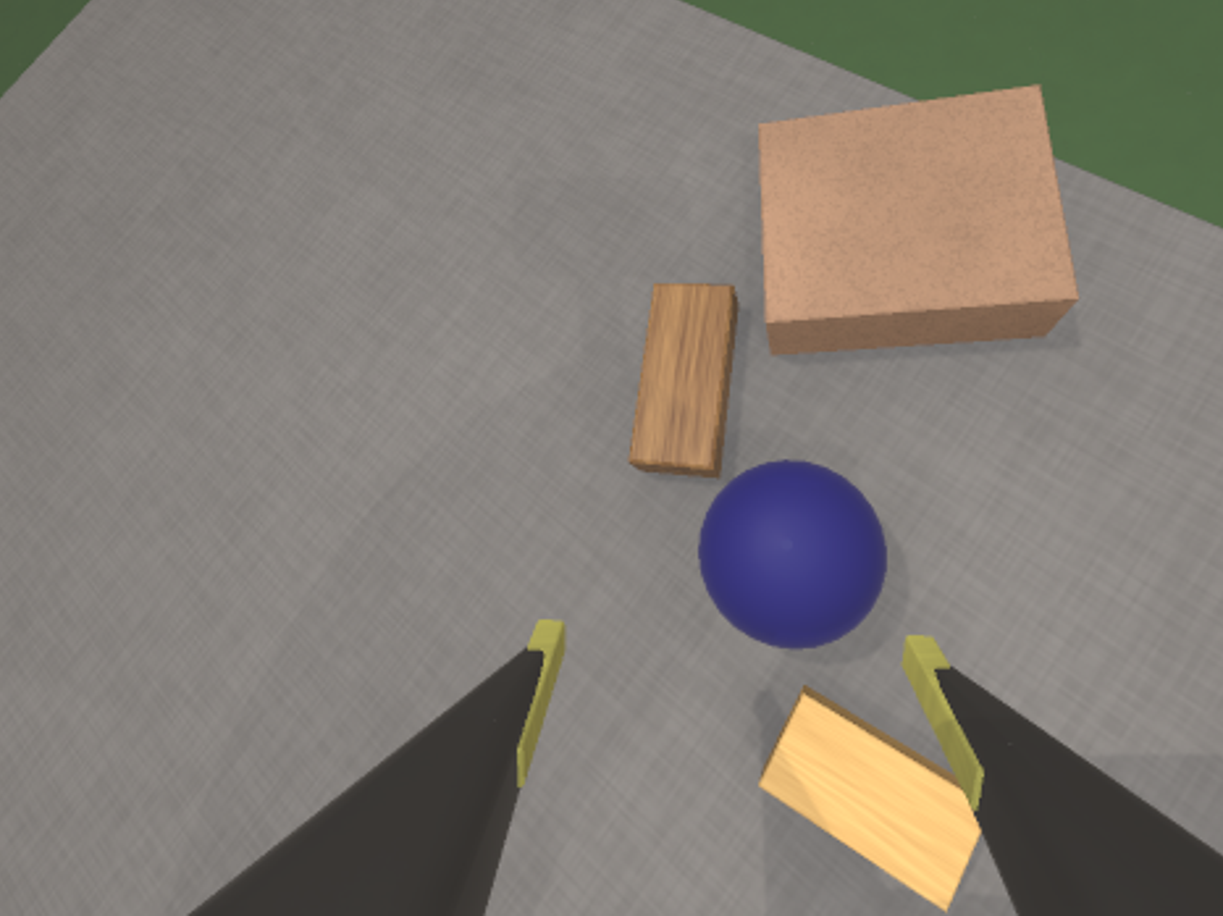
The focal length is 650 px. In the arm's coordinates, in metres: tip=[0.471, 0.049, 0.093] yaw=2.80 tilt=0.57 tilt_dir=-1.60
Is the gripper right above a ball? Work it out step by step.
Ball: pixel (793, 555)
Spot straight below the gripper: (758, 627)
Offset right in the image ≈ 0.010 m
Offset up in the image ≈ 0.019 m
Image right, in the arm's axes = (cos(yaw), sin(yaw)) = (cos(2.80), sin(2.80)) = (-0.942, 0.335)
Image up, in the arm's axes = (-sin(yaw), cos(yaw)) = (-0.335, -0.942)
Move = offset right × image right + offset up × image up = 0.010 × (-0.942, 0.335) + 0.019 × (-0.335, -0.942) = (-0.016, -0.015) m
Goal = tip + move = (0.471, 0.049) + (-0.016, -0.015) = (0.455, 0.034) m
Length of the move = √((-0.016)² + (-0.015)²) = 0.022 m
Lined up (within 0.02 m)? 0.022 ≥ 0.02, so no
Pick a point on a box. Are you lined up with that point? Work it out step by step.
Box: pixel (914, 224)
Spot straight below the gripper: (758, 627)
Offset right in the image ≈ 0.050 m
Offset up in the image ≈ 0.130 m
Image right, in the arm's axes = (cos(yaw), sin(yaw)) = (cos(2.80), sin(2.80)) = (-0.942, 0.335)
Image up, in the arm's axes = (-sin(yaw), cos(yaw)) = (-0.335, -0.942)
Move = offset right × image right + offset up × image up = 0.050 × (-0.942, 0.335) + 0.130 × (-0.335, -0.942) = (-0.091, -0.106) m
Goal = tip + move = (0.471, 0.049) + (-0.091, -0.106) = (0.380, -0.057) m
Length of the move = √((-0.091)² + (-0.106)²) = 0.140 m
Lined up (within 0.02 m)? 0.140 ≥ 0.02, so no
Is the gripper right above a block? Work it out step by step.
Block: pixel (872, 796)
Spot straight below the gripper: (758, 627)
Offset right in the image ≈ 0.031 m
Offset up in the image ≈ -0.044 m
Image right, in the arm's axes = (cos(yaw), sin(yaw)) = (cos(2.80), sin(2.80)) = (-0.942, 0.335)
Image up, in the arm's axes = (-sin(yaw), cos(yaw)) = (-0.335, -0.942)
Move = offset right × image right + offset up × image up = 0.031 × (-0.942, 0.335) + (-0.044) × (-0.335, -0.942) = (-0.014, 0.052) m
Goal = tip + move = (0.471, 0.049) + (-0.014, 0.052) = (0.457, 0.101) m
Length of the move = √((-0.014)² + 0.052²) = 0.054 m
Lined up (within 0.02 m)? 0.054 ≥ 0.02, so no
